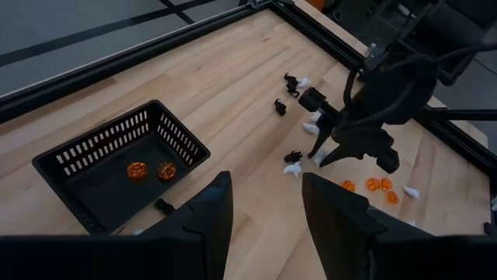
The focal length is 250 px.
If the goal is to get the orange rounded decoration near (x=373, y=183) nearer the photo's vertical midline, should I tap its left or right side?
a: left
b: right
b
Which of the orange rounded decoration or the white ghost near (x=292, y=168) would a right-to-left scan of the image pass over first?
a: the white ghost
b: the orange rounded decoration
b
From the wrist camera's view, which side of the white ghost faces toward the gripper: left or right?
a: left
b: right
a
